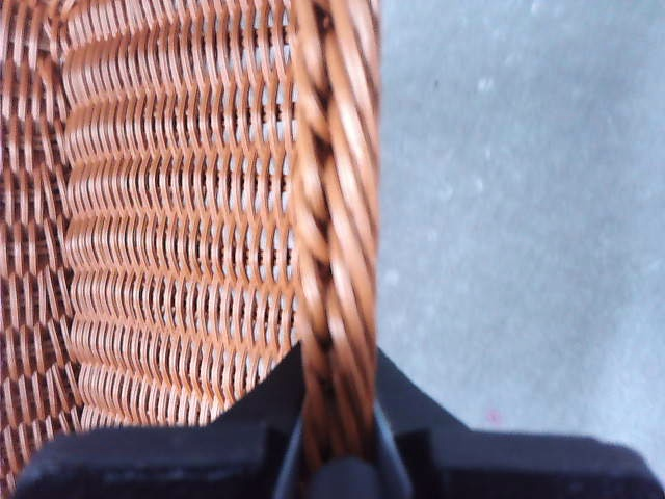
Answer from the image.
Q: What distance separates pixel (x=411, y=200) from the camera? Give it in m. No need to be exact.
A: 0.38 meters
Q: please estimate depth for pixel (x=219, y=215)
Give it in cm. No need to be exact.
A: 19 centimeters
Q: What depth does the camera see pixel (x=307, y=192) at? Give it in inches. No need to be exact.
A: 3 inches
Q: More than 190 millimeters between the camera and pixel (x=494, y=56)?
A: yep
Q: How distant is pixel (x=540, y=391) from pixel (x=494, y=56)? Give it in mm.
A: 272 millimeters
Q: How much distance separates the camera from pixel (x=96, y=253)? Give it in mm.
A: 228 millimeters
